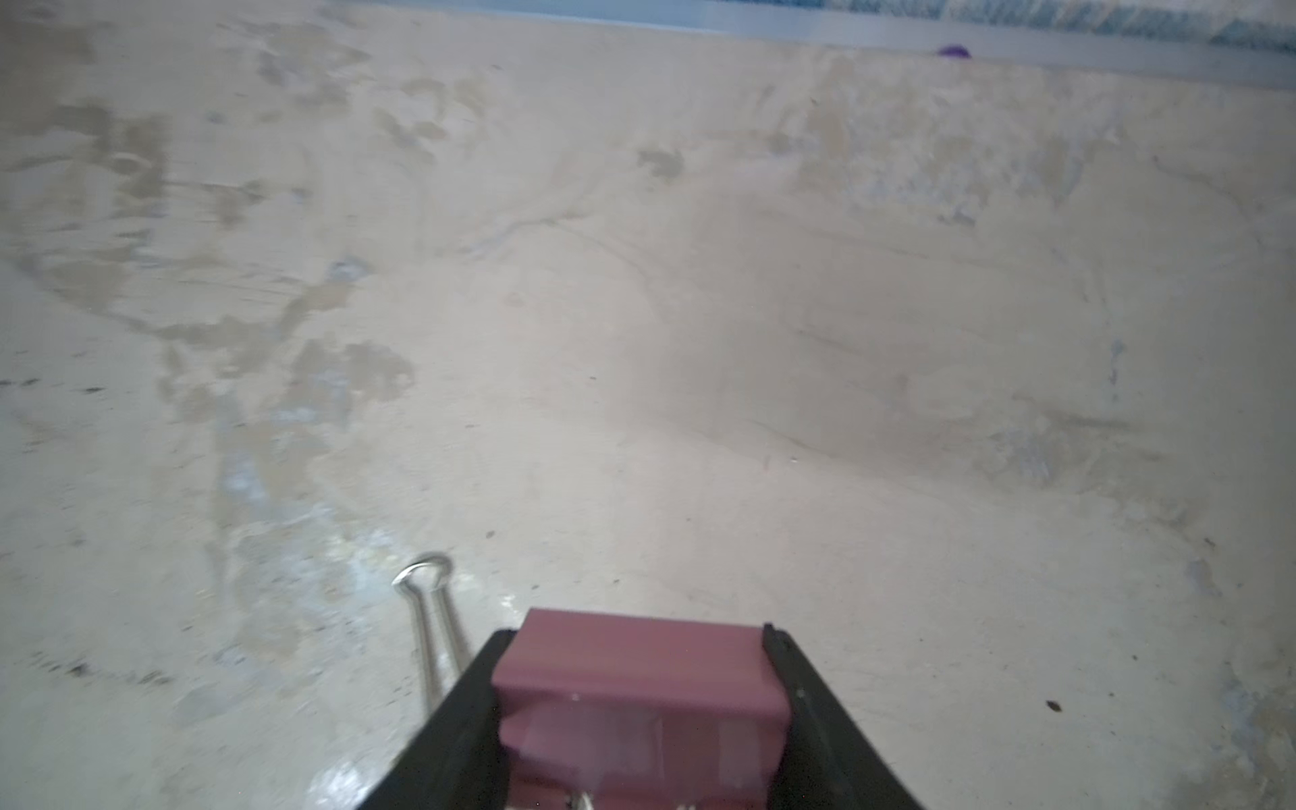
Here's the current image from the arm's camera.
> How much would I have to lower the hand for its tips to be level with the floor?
4 in
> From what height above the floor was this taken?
8 in
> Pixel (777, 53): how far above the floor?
0 in
